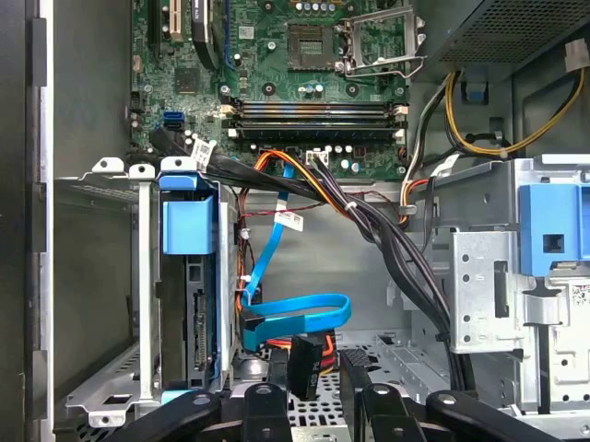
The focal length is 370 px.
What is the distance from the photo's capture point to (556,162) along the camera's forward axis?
17.9 centimetres

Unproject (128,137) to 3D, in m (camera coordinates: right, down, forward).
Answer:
(-0.142, -0.076, 0.312)

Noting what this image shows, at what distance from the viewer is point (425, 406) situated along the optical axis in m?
0.11

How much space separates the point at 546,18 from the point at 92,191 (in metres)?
0.32

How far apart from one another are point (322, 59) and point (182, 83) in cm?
12.6

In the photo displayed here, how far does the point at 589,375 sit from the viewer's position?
0.613 ft

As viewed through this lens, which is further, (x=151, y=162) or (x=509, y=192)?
(x=151, y=162)

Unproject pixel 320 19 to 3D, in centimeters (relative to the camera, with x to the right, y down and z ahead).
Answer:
(2.4, -18.7, 32.7)

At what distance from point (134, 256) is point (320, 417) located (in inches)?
8.68

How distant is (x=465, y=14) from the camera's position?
0.24 m

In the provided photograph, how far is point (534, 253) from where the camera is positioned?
0.575 ft

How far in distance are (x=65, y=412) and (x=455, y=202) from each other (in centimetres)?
25.1

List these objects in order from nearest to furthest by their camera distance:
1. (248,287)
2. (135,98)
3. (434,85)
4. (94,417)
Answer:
(94,417), (248,287), (135,98), (434,85)

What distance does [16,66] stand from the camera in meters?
0.16

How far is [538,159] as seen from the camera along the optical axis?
181 millimetres

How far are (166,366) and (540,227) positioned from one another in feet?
0.64

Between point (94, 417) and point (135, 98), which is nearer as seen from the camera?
point (94, 417)

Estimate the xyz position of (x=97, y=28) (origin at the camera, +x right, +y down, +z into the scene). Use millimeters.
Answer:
(-134, -136, 247)

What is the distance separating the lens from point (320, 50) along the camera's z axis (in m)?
0.33

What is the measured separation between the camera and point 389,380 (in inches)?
9.67

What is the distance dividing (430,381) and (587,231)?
12.5 cm

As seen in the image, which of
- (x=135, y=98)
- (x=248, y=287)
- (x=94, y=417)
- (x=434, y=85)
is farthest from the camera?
(x=434, y=85)

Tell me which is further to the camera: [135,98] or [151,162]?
[135,98]
